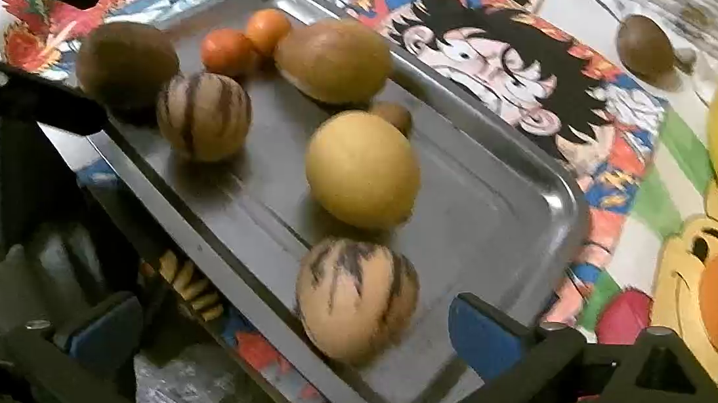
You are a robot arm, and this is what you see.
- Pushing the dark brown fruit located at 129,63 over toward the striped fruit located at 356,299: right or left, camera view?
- right
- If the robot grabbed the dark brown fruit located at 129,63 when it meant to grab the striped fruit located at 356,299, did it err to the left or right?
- left
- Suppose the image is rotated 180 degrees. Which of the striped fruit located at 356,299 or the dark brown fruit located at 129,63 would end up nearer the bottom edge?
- the dark brown fruit
